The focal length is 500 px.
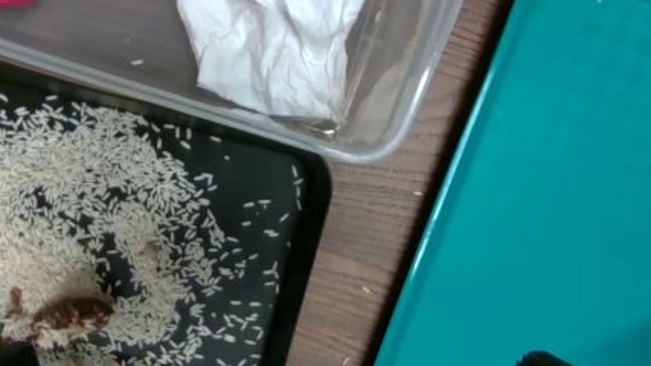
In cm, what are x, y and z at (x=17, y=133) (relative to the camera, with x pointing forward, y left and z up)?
(27.6, 18.1, 2.9)

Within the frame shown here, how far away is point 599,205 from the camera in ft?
1.059

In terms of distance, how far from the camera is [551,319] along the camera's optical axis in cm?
32.6

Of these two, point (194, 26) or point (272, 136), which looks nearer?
point (194, 26)

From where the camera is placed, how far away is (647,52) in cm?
31.7

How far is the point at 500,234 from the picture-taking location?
0.317 metres

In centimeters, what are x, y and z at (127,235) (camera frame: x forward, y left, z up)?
(28.9, 12.0, -3.2)

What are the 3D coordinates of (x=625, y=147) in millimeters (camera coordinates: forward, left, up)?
(321, -184, 22)

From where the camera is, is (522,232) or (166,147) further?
(522,232)

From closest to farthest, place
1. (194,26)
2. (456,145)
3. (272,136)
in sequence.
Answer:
(194,26) → (272,136) → (456,145)

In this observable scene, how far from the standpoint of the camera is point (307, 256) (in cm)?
30.2

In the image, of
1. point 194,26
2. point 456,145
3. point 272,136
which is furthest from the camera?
point 456,145

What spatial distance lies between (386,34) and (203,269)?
0.583 feet

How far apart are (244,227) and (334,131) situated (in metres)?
0.079

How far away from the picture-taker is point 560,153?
0.317 m

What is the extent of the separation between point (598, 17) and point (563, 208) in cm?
11.6

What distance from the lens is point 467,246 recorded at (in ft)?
1.036

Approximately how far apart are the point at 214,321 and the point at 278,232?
0.225ft

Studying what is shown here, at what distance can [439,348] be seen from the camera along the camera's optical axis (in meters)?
0.320

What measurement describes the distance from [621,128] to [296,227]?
0.208m

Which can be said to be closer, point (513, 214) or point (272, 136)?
point (272, 136)

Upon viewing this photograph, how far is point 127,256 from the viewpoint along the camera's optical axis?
11.42 inches

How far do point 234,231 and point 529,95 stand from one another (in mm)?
196
